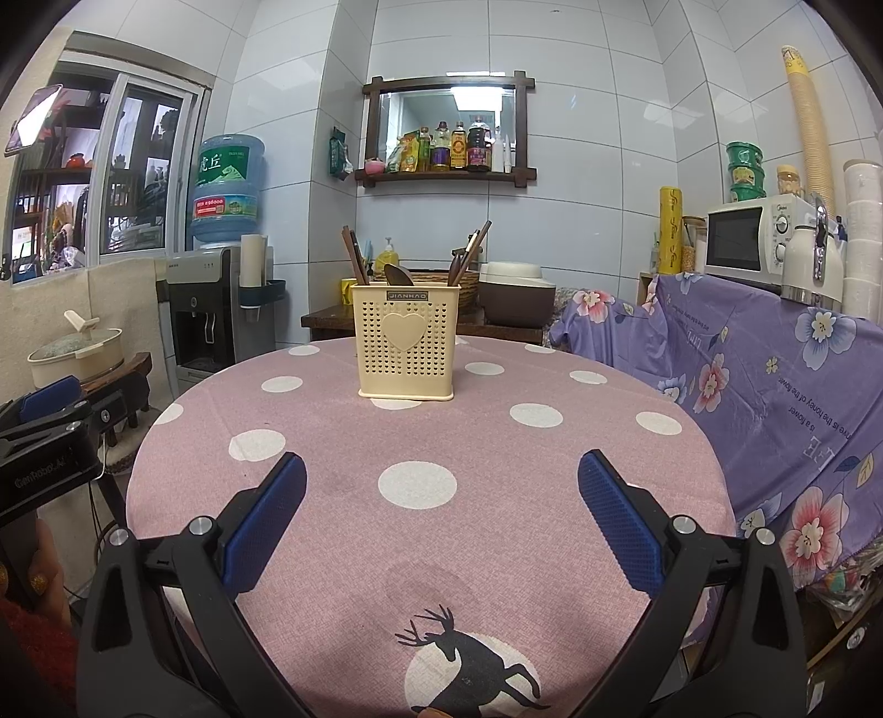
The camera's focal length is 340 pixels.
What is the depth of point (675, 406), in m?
0.441
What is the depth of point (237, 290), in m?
0.929
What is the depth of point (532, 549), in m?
0.209
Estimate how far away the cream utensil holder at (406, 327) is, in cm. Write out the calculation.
Actual size ≈ 15.2 cm
Opposite edges: (405, 286), (405, 398)
Apparent size = 398 - 286 = 112 px
Depth = focal length * actual size / apparent size = 340 * 15.2 / 112 = 46.1 cm
